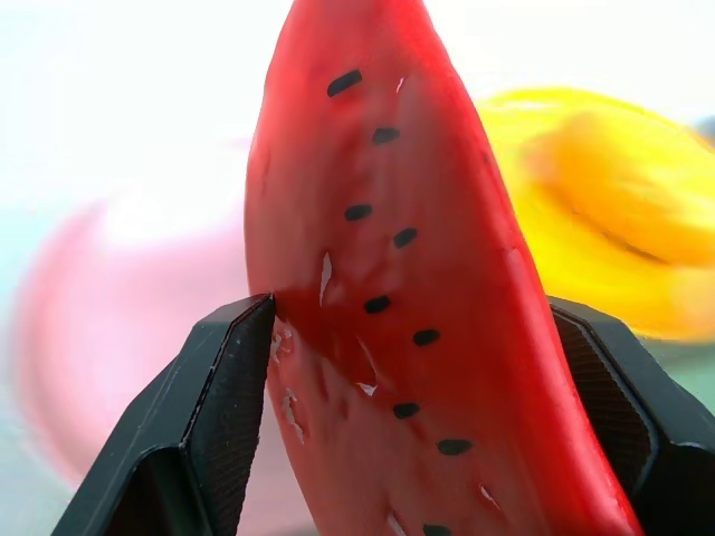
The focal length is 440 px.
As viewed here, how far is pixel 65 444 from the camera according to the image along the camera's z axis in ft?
0.507

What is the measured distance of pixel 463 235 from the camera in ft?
0.201

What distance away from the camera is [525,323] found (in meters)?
0.058

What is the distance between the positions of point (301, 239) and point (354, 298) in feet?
0.069

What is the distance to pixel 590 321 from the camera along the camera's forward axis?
7.6 cm

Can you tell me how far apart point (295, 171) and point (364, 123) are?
0.92 inches

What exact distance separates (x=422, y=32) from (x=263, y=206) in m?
0.056

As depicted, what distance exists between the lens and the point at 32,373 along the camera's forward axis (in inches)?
6.46

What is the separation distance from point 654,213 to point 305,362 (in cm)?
20.4

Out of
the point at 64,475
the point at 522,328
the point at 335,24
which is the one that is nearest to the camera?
the point at 522,328

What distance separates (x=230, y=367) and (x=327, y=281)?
25 millimetres

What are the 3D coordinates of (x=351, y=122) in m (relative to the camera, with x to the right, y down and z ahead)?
(-0.001, -0.026, 0.076)

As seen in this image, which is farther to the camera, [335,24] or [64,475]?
[64,475]

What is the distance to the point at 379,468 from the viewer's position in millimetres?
80

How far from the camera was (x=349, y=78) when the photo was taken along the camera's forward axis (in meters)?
0.076

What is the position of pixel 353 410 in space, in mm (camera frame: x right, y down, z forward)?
(-1, 27, 85)

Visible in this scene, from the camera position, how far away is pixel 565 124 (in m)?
0.244

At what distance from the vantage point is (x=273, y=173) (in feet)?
0.331

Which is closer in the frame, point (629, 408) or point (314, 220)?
point (629, 408)

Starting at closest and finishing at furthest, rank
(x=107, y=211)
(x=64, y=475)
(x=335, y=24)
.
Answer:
(x=335, y=24) → (x=64, y=475) → (x=107, y=211)

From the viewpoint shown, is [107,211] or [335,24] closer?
[335,24]

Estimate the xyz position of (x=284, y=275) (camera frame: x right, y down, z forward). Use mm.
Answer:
(-17, 1, 102)

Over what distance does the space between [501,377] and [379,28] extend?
56 millimetres
